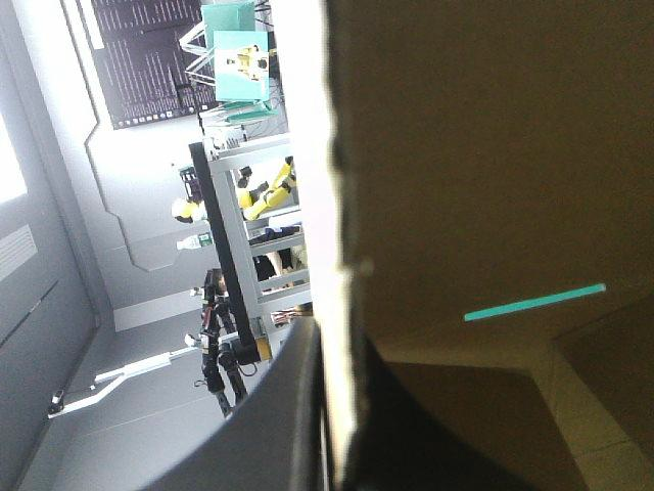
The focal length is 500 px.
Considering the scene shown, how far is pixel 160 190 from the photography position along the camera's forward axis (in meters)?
5.253

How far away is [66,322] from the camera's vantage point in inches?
183.46

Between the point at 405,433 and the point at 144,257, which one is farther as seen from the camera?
the point at 144,257

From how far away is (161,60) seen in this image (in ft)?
16.205

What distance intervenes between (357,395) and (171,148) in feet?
17.630

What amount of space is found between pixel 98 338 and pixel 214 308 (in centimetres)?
357.0

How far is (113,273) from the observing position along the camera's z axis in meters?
5.382

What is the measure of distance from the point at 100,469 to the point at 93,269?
87.98 inches

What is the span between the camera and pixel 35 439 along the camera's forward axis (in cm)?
375.7

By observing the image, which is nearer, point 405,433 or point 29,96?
point 405,433

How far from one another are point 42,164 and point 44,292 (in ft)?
4.216

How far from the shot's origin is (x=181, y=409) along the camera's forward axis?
159.80 inches

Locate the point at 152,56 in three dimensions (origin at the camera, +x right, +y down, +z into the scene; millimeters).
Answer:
(-1642, -1582, 4913)

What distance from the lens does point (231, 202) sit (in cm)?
176.2

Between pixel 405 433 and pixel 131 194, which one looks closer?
pixel 405 433

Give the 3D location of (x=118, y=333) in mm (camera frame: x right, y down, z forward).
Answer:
(-2177, 1206, 5408)

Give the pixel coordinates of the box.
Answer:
[480, 152]

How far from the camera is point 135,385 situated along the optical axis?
14.626 feet
